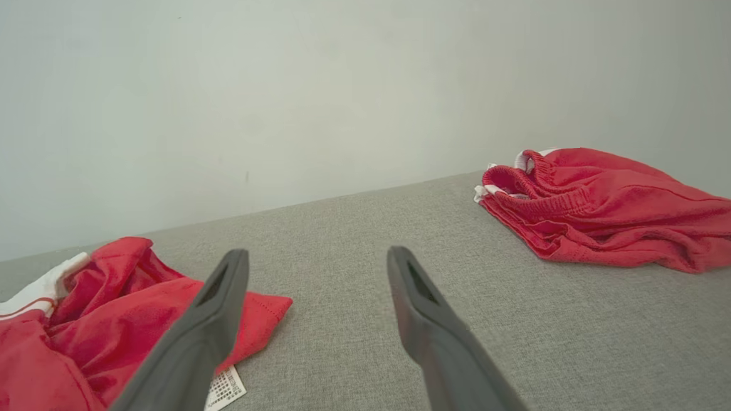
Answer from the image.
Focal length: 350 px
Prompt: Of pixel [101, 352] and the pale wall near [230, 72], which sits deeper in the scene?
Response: the pale wall near [230, 72]

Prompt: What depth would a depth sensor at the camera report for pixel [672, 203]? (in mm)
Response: about 264 millimeters

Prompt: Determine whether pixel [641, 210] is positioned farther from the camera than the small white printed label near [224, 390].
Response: yes

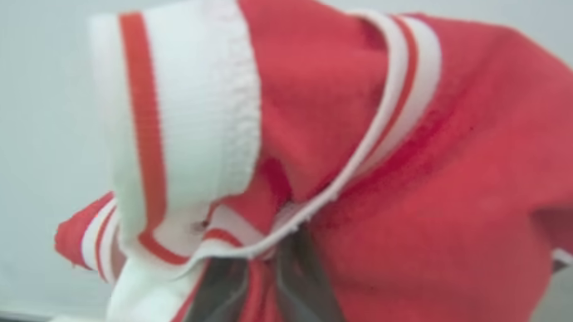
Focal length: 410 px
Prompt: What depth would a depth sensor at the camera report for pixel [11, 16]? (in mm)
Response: about 458 millimeters

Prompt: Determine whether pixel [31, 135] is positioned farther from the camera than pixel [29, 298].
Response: no

